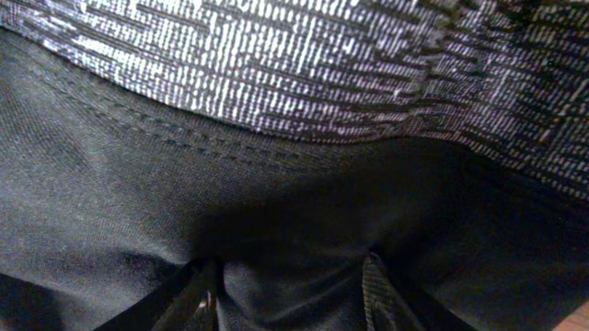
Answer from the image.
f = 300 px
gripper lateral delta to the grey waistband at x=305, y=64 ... 0.3 cm to the right.
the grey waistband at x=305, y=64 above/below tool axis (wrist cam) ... 6.4 cm up.
